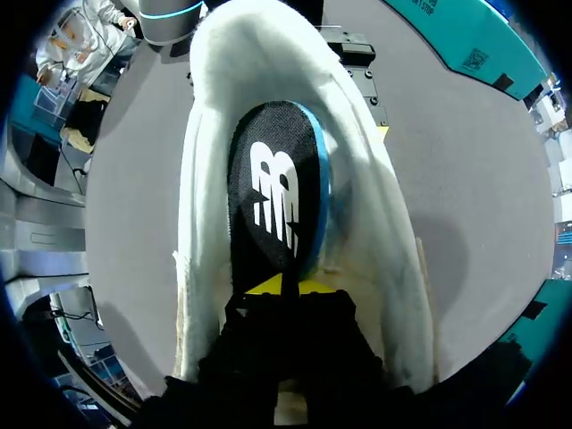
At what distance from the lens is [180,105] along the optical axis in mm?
174

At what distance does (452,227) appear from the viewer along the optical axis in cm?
12.2

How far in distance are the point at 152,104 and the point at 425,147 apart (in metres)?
0.332

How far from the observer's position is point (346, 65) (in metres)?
0.097

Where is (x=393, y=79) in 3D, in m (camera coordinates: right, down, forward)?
(0.109, -0.133, 0.145)

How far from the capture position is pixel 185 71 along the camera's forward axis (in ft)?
0.605

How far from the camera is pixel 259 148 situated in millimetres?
106

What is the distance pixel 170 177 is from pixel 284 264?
0.468 feet

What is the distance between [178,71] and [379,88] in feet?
0.870

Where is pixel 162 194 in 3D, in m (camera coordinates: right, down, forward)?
(-0.129, -0.012, 0.160)

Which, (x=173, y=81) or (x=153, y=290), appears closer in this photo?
(x=153, y=290)

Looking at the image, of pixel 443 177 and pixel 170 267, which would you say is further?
pixel 170 267

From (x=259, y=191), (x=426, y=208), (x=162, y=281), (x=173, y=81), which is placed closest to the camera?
(x=259, y=191)

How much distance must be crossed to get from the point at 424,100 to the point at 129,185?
352 millimetres

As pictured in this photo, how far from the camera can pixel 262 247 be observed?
0.108m

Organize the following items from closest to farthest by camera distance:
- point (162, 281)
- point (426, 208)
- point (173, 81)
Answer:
point (426, 208) → point (162, 281) → point (173, 81)

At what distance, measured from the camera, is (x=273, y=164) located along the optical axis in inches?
4.18

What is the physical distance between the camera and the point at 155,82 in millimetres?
194

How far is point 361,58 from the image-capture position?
0.294 ft

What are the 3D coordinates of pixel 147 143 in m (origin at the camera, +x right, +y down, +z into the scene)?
(-0.175, -0.077, 0.174)

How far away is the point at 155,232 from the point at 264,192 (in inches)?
5.40

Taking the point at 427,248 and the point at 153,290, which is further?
the point at 153,290

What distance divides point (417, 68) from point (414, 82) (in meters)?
0.035
